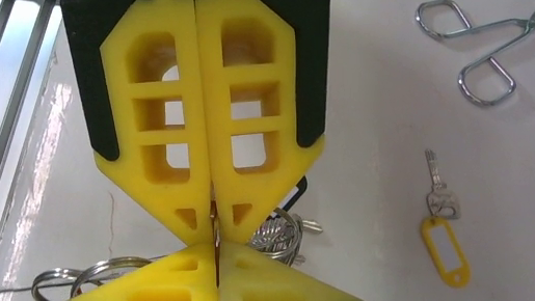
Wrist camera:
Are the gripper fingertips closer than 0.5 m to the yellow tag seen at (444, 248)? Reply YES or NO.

YES

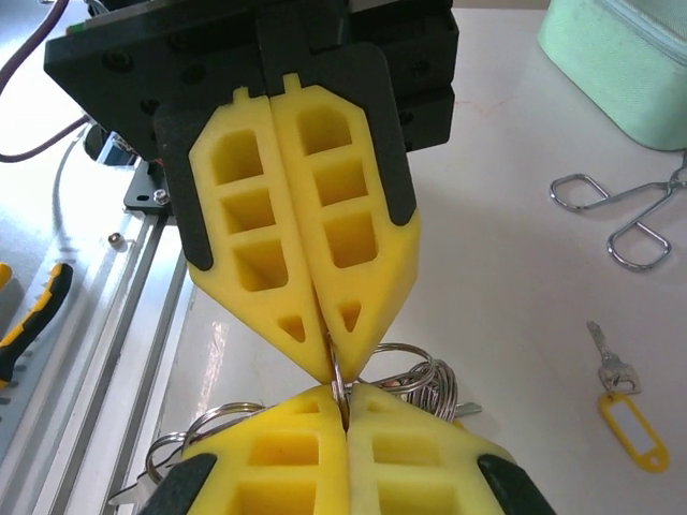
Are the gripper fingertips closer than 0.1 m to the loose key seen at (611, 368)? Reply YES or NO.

NO

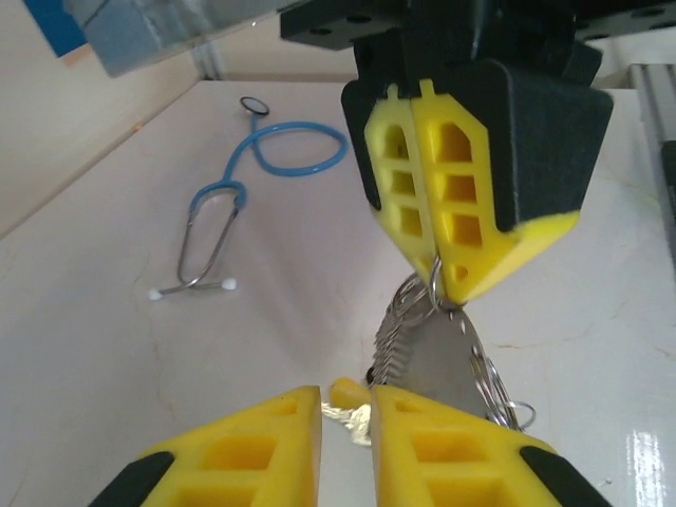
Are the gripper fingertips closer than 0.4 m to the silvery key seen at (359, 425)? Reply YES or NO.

YES

